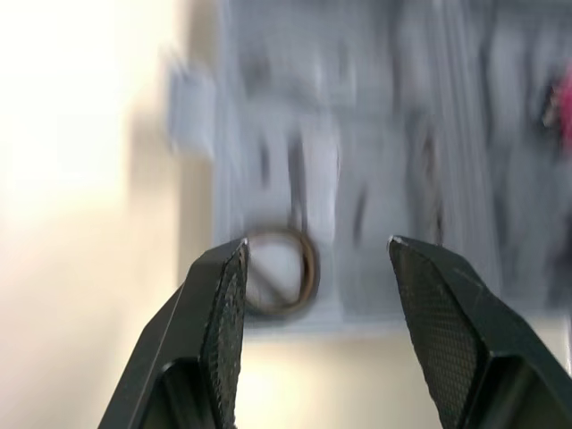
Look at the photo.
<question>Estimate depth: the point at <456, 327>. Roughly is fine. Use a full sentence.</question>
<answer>From the look of it, the point at <456, 327> is 6 centimetres from the camera.</answer>
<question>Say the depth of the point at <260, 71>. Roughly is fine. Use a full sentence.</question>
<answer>From where the picture was taken, the point at <260, 71> is about 17 centimetres away.</answer>
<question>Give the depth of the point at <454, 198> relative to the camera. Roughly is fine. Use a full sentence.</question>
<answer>From the lens, the point at <454, 198> is about 17 centimetres away.</answer>
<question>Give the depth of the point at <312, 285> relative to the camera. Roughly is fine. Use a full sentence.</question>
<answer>Relative to the camera, the point at <312, 285> sits at a depth of 15 centimetres.</answer>
